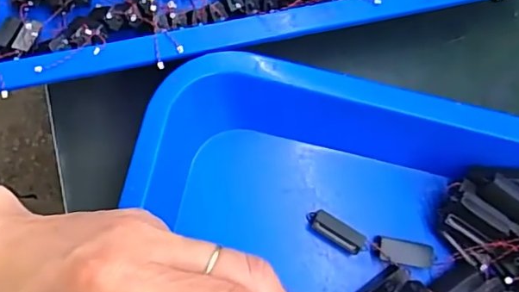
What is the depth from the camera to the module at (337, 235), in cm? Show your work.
Edge pixels: (309, 213), (365, 250)
Physical span across the view ≈ 3.5 cm
Span in the image = sqrt((365 - 309)^2 + (250 - 213)^2) = 67 px
Focal length ≈ 540 px
Depth = focal length * physical span / span in the image = 540 * 3.5 / 67 = 28.2 cm
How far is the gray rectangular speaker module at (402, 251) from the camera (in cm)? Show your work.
Edge pixels: (376, 248), (435, 259)
Physical span across the view ≈ 3.1 cm
Span in the image = sqrt((435 - 376)^2 + (259 - 248)^2) = 60 px
Depth = focal length * physical span / span in the image = 540 * 3.1 / 60 = 27.9 cm
